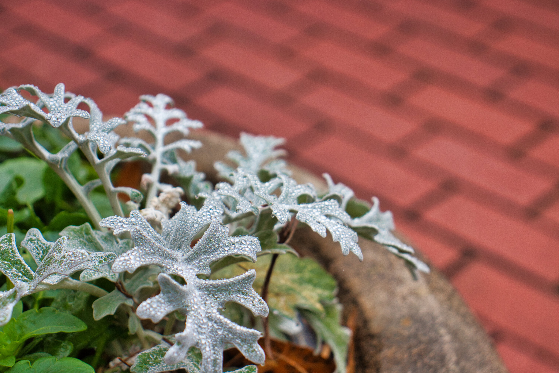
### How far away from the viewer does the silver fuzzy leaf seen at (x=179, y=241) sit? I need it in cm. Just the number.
38

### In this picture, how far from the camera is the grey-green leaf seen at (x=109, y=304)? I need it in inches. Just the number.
15

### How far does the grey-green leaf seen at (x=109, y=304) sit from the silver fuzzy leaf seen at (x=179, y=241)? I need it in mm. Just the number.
48

